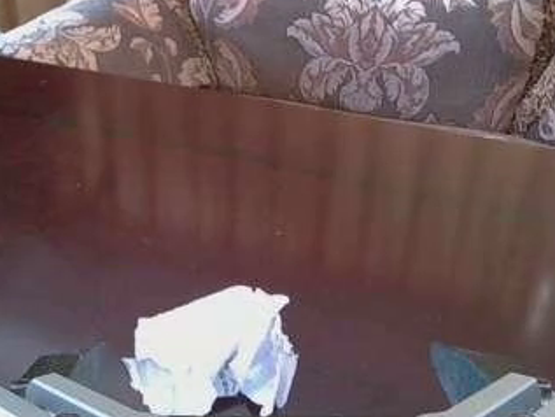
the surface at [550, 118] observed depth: 121.3 cm
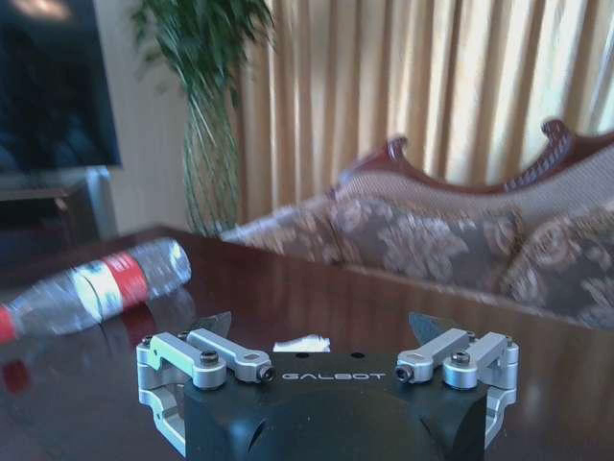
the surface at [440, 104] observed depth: 197.8 cm
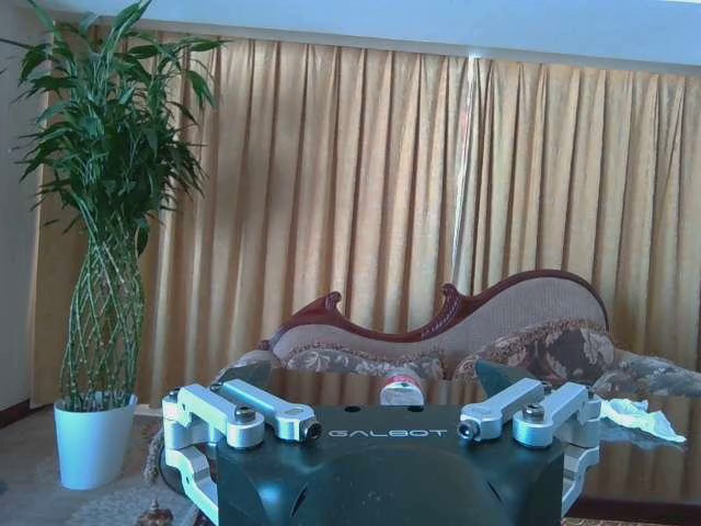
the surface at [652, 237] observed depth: 270.7 cm
